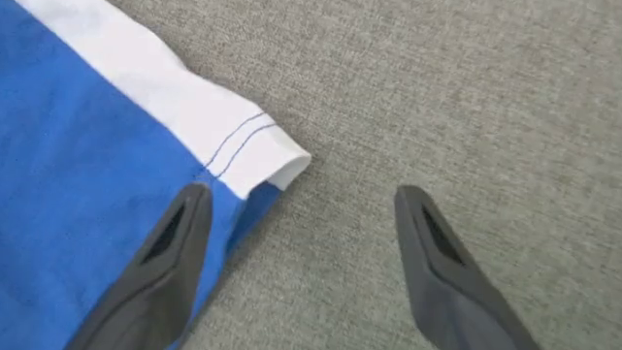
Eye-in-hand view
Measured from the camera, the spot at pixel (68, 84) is 0.14 metres away.
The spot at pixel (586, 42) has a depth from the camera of 0.15 metres.
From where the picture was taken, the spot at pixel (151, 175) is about 0.14 metres away.
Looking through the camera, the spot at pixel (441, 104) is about 0.14 metres away.
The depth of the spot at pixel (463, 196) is 0.14 metres.
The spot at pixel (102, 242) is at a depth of 0.13 metres.
